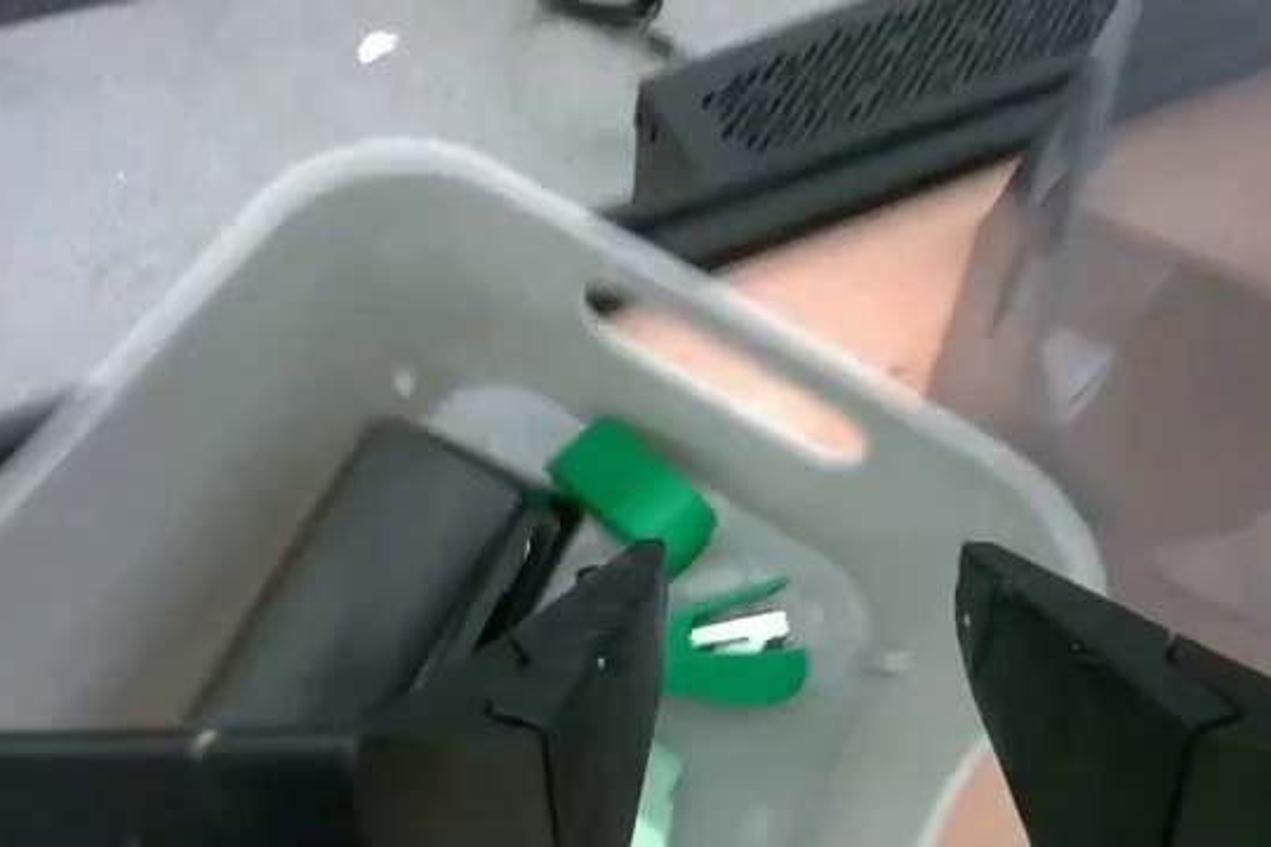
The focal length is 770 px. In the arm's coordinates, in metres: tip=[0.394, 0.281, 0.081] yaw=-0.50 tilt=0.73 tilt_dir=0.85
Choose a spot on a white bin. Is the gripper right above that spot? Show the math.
White bin: at (387, 290)
Spot straight below the gripper: (721, 623)
Offset right in the image ≈ -0.070 m
Offset up in the image ≈ 0.054 m
Image right, in the arm's axes = (cos(yaw), sin(yaw)) = (cos(-0.50), sin(-0.50)) = (0.878, -0.479)
Image up, in the arm's axes = (-sin(yaw), cos(yaw)) = (0.479, 0.878)
Move = offset right × image right + offset up × image up = -0.070 × (0.878, -0.479) + 0.054 × (0.479, 0.878) = (-0.036, 0.081) m
Goal = tip + move = (0.394, 0.281) + (-0.036, 0.081) = (0.358, 0.362) m
Distance to move = √((-0.036)² + 0.081²) = 0.089 m
Lined up (within 0.02 m)? 0.089 ≥ 0.02, so no
